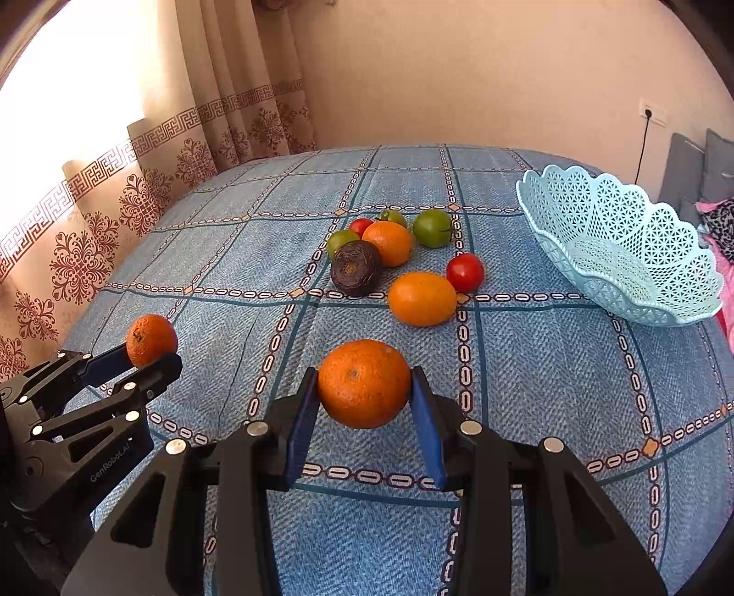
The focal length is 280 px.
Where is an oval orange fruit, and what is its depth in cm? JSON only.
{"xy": [363, 383], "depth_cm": 10.2}
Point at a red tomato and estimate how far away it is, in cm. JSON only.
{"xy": [464, 270], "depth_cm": 19.0}
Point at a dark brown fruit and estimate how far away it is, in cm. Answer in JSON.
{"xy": [355, 263], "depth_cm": 20.4}
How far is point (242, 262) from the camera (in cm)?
26.0
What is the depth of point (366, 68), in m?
0.813
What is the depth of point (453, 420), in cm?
8.0
